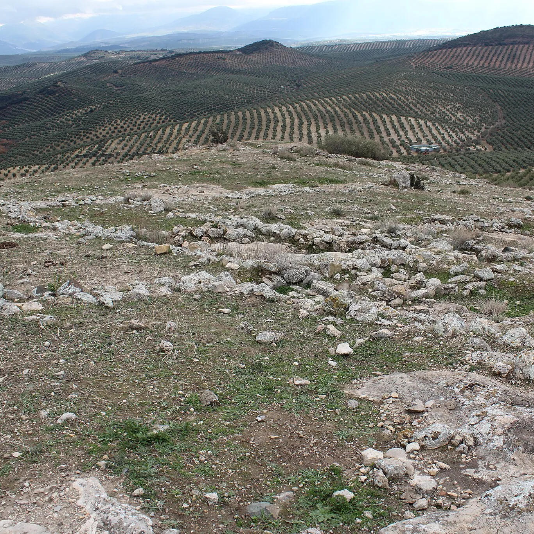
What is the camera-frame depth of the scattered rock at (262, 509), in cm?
283.8
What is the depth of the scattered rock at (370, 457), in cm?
338.7
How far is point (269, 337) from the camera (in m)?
5.148
